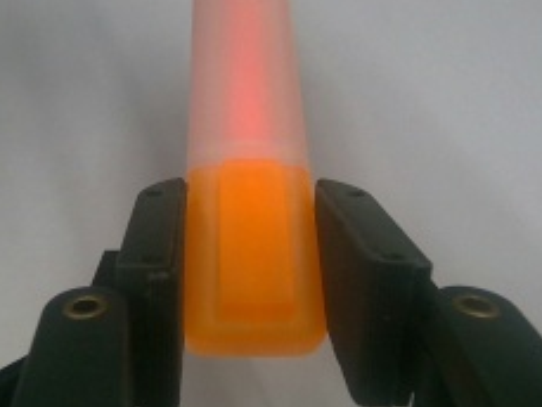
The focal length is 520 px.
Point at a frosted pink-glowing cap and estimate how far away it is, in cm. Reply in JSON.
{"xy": [244, 84], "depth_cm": 10.0}
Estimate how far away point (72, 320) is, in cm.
6.3
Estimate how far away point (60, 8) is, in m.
0.240
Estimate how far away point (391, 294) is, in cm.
6.8
